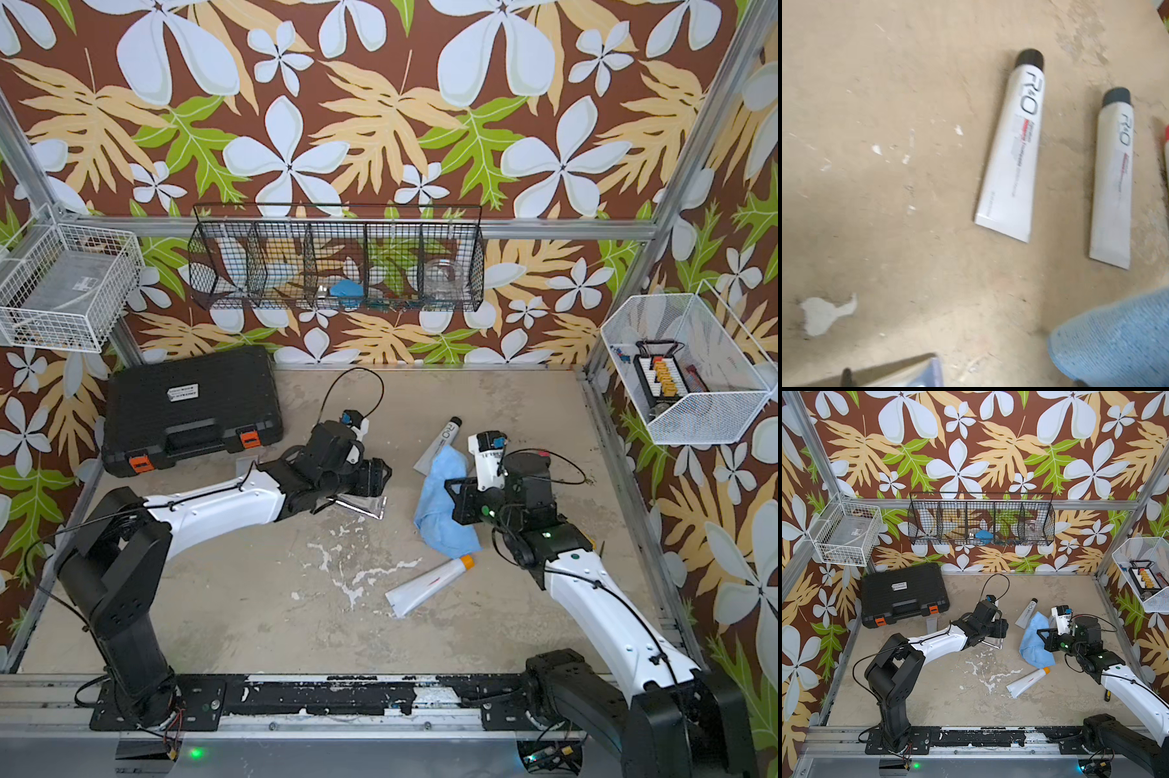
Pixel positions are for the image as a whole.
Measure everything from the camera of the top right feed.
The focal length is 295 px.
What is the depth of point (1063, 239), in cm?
26.0
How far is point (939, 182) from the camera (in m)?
0.228
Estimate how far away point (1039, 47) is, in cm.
32.0
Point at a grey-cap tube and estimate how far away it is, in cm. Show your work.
Pixel: (1113, 179)
Opposite edges: (1109, 264), (1114, 88)
Size in pixels = √((1114 − 1109)² + (264 − 88)²) = 176 px
Real size ≈ 17.2 cm
Depth = focal length × real size / size in pixels = 295 × 17.2 / 176 = 28.8 cm
